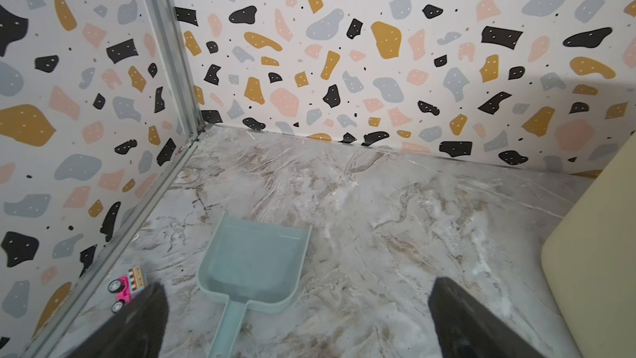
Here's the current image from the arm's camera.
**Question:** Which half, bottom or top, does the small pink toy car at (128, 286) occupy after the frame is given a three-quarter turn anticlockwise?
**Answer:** top

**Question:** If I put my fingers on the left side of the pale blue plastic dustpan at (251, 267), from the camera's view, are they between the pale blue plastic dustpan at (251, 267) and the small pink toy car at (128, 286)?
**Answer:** yes

